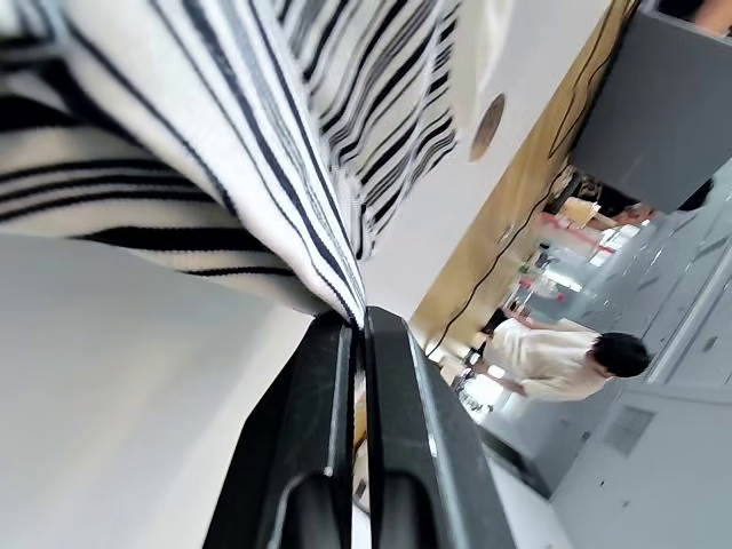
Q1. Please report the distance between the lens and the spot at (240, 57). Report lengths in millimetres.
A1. 63 mm.

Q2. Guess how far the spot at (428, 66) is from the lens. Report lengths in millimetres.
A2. 128 mm.

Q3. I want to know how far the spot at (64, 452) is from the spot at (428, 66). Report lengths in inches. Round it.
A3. 7 in.

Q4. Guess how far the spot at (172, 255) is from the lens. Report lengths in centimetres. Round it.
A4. 7 cm.

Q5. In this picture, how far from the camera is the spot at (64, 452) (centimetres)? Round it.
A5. 10 cm.

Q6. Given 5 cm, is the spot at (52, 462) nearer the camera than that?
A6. No.

